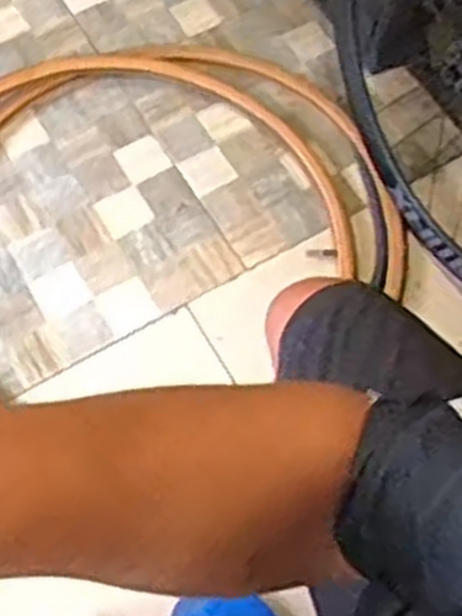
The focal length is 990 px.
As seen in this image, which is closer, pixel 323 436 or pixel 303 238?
pixel 323 436

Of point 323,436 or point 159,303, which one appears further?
point 159,303

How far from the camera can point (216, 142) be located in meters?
1.438

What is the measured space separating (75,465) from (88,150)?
1.129 metres

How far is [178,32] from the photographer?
1509 mm

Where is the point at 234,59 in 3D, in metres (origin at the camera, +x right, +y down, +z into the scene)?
(0.005, -0.369, 1.439)

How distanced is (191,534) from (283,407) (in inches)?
2.62

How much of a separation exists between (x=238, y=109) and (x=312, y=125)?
0.367 feet

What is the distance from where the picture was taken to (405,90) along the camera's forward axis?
1.426m

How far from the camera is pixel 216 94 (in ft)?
4.701

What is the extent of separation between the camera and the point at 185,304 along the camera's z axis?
1.322 metres

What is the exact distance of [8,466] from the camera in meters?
0.297

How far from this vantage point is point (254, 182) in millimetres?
1386

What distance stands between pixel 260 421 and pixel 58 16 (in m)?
1.293

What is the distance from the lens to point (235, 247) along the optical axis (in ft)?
4.404

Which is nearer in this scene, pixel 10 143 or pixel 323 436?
pixel 323 436

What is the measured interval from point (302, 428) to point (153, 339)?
36.45 inches

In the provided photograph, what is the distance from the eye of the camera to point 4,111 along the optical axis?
1.421 m

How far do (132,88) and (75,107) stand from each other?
0.089m

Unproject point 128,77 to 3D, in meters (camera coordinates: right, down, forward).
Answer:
(-0.150, -0.339, 1.428)

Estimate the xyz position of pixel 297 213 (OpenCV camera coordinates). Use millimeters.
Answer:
(92, -130, 1356)
